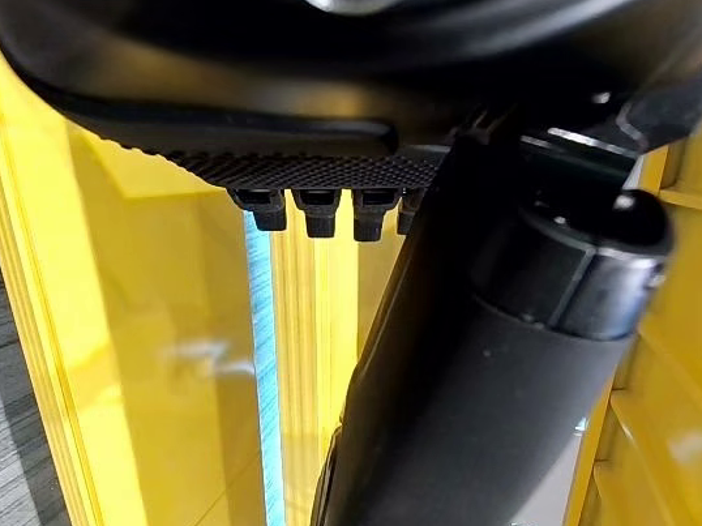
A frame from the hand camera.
1. Estimate how far from the lens the point at [3, 320] is.
24.4 in
2. What's the camera depth reading for the point at [99, 304]?
21.6 in
3. depth check: the point at [191, 232] vs the point at [453, 363], which is farther
the point at [191, 232]
4. Pick the nearer of the point at [513, 456] and the point at [101, 381].
the point at [513, 456]
5. How far are the point at [99, 304] and the point at [453, 363] from each other?
24.1 in
6. Find the distance between the point at [247, 294] and the camera.
34.0 in
